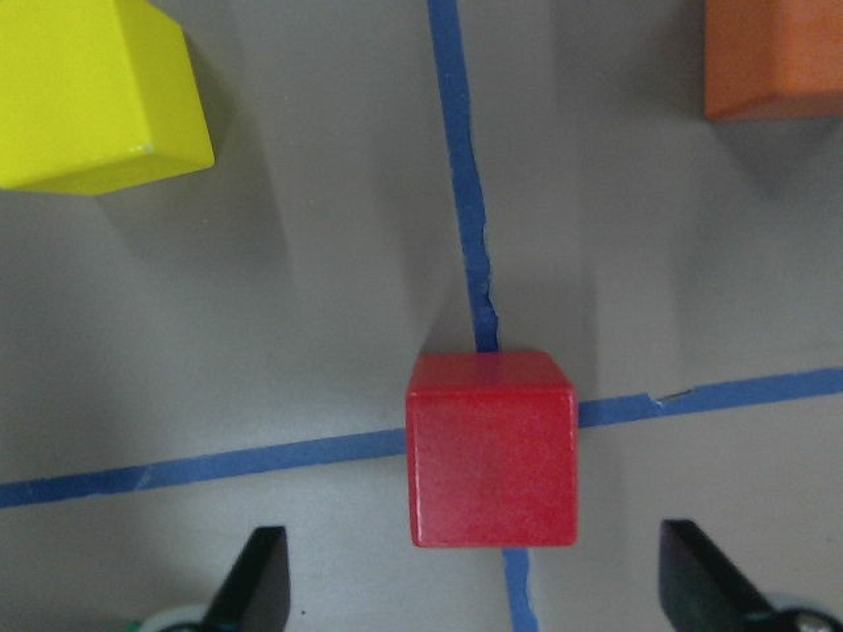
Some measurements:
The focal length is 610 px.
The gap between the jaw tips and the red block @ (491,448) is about 2.6 centimeters.
